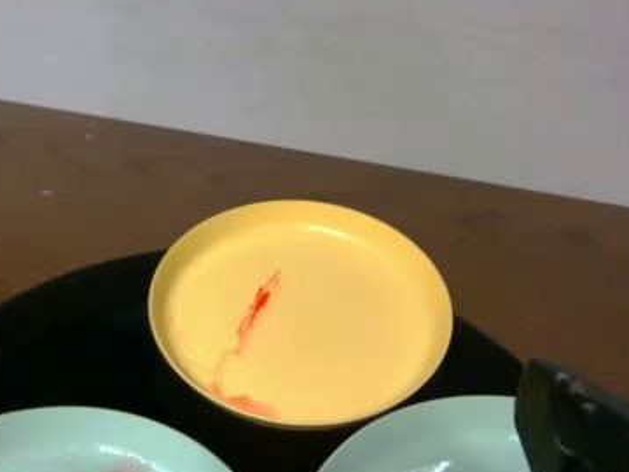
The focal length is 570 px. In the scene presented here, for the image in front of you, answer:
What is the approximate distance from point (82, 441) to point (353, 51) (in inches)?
16.93

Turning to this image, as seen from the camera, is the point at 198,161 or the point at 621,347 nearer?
the point at 621,347

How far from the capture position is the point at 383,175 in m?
0.602

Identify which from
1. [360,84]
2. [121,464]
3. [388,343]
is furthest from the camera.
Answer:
[360,84]

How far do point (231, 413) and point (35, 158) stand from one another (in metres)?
0.396

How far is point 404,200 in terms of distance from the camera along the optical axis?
56.0 centimetres

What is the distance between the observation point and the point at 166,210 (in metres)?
0.489

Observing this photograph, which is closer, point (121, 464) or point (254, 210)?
point (121, 464)

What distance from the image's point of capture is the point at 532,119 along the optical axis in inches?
23.14

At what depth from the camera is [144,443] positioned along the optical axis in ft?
0.886

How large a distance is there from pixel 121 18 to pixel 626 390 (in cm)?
55.7

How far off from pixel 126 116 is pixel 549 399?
0.637 metres

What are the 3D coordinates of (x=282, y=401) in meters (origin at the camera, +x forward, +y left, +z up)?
(0.310, 0.018, -0.088)

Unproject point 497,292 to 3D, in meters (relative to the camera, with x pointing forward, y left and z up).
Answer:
(0.453, -0.133, -0.042)

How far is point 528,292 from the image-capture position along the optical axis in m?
0.458

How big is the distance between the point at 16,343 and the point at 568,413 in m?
0.323

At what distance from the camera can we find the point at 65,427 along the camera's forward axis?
0.876ft

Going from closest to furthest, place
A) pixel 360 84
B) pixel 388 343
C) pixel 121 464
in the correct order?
pixel 121 464 < pixel 388 343 < pixel 360 84

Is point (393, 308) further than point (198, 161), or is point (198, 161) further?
point (198, 161)

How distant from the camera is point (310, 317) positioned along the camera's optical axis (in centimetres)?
35.8

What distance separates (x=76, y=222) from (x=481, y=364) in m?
0.325

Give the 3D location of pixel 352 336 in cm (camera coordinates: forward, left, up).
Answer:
(35.1, -2.1, -6.0)

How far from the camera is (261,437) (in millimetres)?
296
